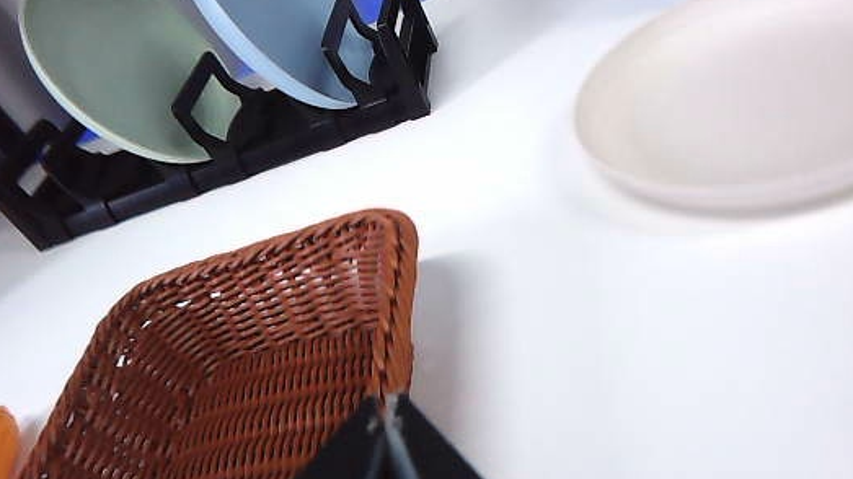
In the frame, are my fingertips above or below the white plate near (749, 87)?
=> below
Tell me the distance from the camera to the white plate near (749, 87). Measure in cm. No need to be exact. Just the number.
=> 41
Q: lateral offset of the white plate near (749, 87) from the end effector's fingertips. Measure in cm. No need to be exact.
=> right by 20
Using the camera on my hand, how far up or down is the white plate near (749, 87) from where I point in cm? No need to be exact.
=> up by 2
